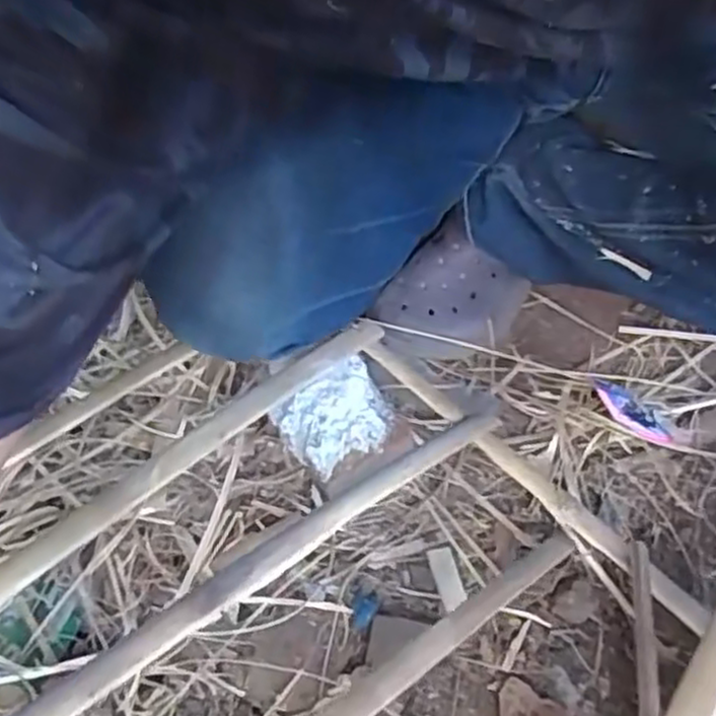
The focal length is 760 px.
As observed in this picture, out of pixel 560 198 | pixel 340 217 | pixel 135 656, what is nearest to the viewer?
pixel 135 656

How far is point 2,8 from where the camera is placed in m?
0.19

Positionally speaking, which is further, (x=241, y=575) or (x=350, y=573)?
(x=350, y=573)

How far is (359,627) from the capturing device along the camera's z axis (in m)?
0.55

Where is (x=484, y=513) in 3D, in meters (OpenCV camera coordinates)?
(0.100, 0.123, 0.601)

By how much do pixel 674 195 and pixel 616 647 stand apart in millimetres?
333

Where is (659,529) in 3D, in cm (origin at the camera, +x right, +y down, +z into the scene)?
(23.6, 13.5, 59.5)

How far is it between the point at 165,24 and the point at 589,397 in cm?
54.5

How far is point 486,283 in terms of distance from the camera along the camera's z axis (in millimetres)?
699

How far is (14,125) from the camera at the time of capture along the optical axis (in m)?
0.20

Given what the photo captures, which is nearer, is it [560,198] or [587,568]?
[587,568]

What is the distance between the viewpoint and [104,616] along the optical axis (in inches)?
20.16

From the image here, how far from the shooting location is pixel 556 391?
2.203ft

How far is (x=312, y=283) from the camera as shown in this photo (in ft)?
1.51

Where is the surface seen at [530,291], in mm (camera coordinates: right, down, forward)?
(171, -66, 752)

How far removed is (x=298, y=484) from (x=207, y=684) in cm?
16.7

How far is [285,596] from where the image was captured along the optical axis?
55.4 centimetres

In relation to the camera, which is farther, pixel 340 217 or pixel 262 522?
pixel 262 522

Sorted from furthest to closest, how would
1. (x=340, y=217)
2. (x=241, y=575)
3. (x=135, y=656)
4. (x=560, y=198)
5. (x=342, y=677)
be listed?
(x=560, y=198)
(x=342, y=677)
(x=340, y=217)
(x=241, y=575)
(x=135, y=656)

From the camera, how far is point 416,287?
0.69 meters

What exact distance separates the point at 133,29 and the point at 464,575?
1.523ft

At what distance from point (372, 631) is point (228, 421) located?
17.9cm

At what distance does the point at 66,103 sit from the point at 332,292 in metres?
0.28
